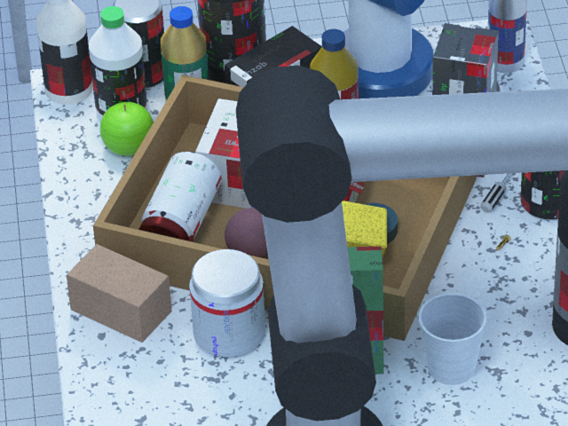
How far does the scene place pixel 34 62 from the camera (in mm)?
4859

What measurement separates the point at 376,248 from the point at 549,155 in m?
0.381

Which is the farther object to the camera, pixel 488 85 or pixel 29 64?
pixel 29 64

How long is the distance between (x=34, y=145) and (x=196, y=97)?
1396 mm

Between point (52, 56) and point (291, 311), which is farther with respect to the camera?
point (52, 56)

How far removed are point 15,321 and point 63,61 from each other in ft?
3.562

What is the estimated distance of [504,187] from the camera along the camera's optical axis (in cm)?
324.3

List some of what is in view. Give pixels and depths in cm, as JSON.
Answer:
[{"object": "screwdriver", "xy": [493, 195], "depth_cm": 322.6}, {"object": "jar", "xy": [182, 197], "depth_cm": 313.3}]

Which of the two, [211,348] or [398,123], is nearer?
[398,123]

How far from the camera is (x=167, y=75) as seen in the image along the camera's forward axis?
3.348m

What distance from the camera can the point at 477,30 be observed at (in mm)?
3194

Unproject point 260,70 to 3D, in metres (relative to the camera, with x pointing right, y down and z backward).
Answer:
(-0.031, -0.185, -3.325)

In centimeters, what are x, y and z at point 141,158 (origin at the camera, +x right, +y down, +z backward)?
(-17.9, -6.9, -321.4)

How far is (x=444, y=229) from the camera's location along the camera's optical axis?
10.339 ft

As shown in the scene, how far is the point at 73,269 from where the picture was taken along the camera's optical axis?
3089 millimetres

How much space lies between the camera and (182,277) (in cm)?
313.1

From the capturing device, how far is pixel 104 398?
9.900 ft

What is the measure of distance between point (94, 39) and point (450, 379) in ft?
2.222
